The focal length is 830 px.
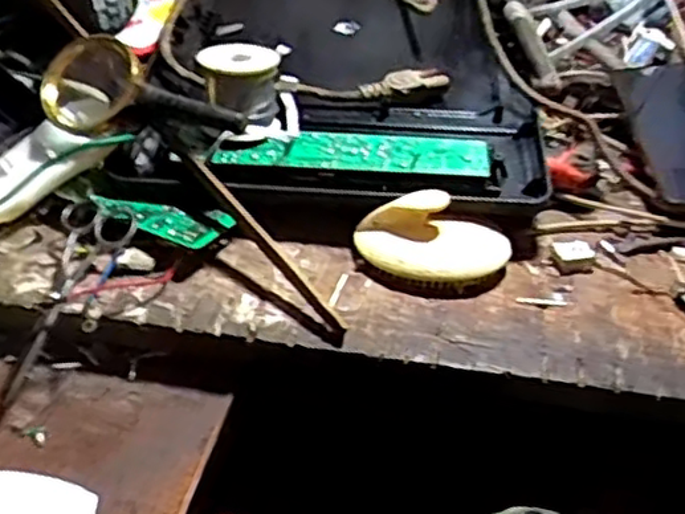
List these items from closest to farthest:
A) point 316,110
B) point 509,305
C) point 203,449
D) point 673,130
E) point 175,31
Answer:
point 203,449, point 509,305, point 316,110, point 175,31, point 673,130

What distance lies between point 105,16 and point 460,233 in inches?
11.74

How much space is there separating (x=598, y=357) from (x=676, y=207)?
0.450ft

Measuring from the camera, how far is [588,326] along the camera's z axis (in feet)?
1.57

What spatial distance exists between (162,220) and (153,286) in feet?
0.15

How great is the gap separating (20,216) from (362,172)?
0.707 ft

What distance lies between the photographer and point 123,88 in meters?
0.53

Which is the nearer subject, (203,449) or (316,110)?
(203,449)

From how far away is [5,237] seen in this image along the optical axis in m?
0.51

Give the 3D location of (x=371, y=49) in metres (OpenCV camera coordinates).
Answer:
(0.033, -0.235, 0.937)

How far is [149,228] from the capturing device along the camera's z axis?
0.49m

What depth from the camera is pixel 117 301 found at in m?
0.47

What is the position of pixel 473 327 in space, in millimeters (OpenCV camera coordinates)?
(74, 40, 469)

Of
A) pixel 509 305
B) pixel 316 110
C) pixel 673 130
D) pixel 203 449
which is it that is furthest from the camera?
pixel 673 130

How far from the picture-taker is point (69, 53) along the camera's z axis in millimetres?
536

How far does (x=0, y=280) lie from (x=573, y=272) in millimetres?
342

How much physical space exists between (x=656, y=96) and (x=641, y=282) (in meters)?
0.46

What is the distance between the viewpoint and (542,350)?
458 millimetres

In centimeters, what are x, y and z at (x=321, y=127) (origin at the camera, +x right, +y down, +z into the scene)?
(-1.5, -8.9, 57.3)

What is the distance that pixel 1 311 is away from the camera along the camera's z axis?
0.47 metres

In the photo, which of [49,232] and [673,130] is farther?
[673,130]

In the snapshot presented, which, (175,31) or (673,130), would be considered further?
(673,130)

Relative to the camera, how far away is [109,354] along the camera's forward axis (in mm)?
477
